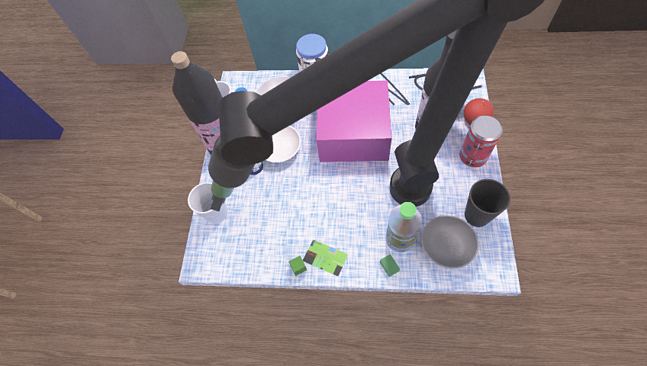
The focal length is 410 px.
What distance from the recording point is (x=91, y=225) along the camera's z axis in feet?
6.712

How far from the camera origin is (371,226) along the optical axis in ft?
3.057

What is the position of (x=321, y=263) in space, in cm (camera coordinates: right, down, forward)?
(-0.4, 17.5, 90.0)

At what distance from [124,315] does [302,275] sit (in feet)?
4.301

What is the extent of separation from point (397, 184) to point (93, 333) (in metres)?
1.592

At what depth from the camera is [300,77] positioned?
0.546 m

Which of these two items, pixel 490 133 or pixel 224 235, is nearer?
pixel 490 133

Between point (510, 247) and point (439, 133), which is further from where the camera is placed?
point (510, 247)

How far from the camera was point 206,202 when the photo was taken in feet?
3.157

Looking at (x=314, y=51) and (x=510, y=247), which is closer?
(x=510, y=247)

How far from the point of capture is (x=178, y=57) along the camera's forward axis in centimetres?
78.5

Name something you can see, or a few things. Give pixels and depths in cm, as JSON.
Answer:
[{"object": "cup", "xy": [486, 200], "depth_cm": 90.9}, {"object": "block", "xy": [389, 265], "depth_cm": 86.8}, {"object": "bowl", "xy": [449, 242], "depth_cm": 89.7}, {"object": "bottle", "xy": [403, 227], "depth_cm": 79.3}]

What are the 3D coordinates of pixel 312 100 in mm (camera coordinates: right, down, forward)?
(-15, -109, 547)

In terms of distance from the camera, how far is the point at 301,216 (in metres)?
0.955

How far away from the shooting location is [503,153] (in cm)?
206.2

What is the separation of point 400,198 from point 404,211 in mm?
155

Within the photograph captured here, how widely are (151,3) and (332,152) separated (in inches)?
68.69

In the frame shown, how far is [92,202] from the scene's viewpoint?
2.105m
